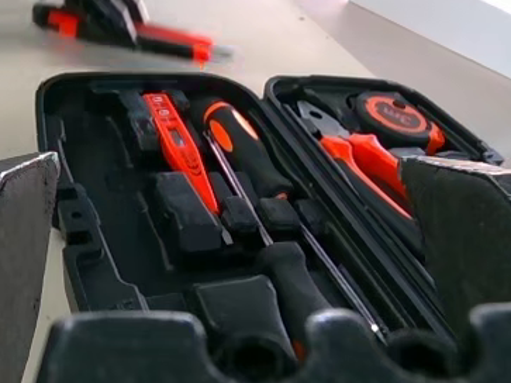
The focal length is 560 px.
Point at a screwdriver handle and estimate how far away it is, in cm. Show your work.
Location: (230, 128)
Endpoints: (229, 160), (258, 137)
Size in the image = √((258 − 229)² + (160 − 137)²) = 37 px
Actual size ≈ 2.1 cm
Depth = focal length × actual size ÷ size in the image = 560 × 2.1 ÷ 37 = 31.8 cm
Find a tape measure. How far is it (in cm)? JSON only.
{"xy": [386, 114], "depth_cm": 37.2}
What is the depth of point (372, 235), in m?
0.258
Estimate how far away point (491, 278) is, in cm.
7.3
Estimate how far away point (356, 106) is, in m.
0.373
